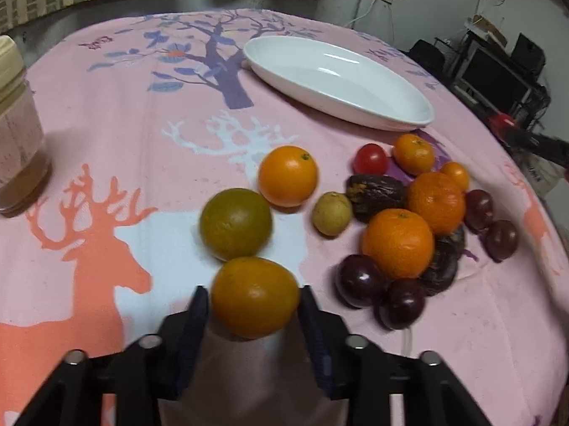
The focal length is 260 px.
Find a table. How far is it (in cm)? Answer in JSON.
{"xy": [45, 189], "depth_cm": 14.6}
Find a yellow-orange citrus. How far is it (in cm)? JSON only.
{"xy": [255, 296], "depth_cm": 9.7}
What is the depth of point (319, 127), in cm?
21.9
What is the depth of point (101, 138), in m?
0.177
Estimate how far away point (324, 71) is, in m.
0.308
